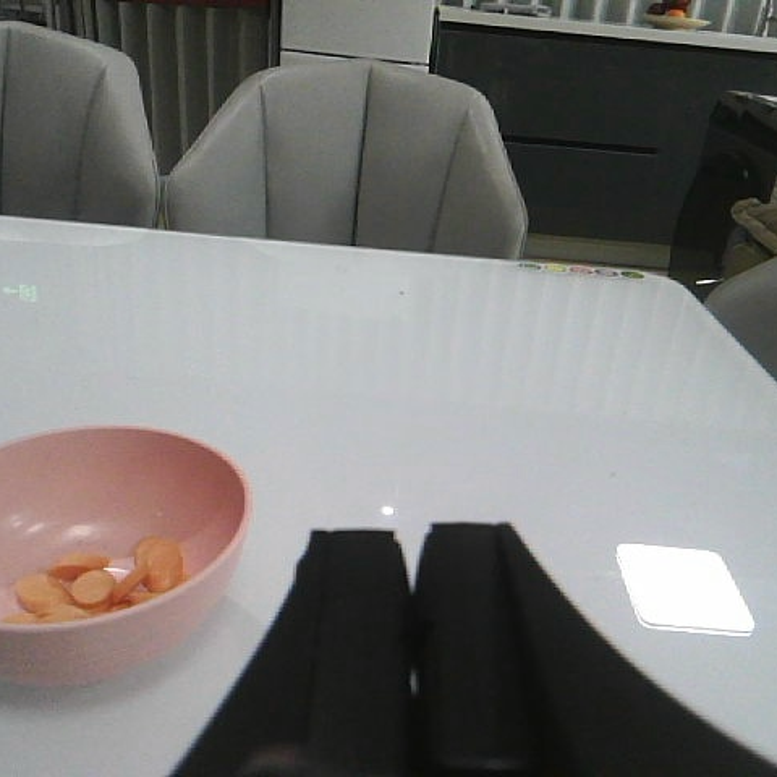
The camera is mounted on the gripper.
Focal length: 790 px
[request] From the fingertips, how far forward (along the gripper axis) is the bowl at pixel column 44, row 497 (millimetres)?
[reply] roughly 217 mm
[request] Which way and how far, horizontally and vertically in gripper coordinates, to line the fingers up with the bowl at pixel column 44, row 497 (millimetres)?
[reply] 161 mm to the left, 109 mm down
